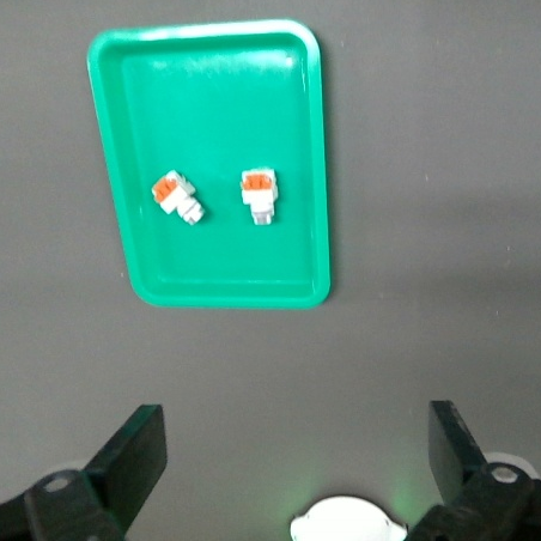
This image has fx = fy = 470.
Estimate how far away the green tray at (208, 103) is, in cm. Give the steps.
Real size ≈ 33.0 cm
Opposite edges: (202, 26), (215, 305)
Size in pixels = √((215 − 202)² + (305 − 26)²) = 279 px
Depth = focal length × real size ÷ size in pixels = 470 × 33.0 ÷ 279 = 55.6 cm
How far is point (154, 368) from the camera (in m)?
0.69
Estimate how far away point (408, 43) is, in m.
0.50
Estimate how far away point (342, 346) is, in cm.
63.5
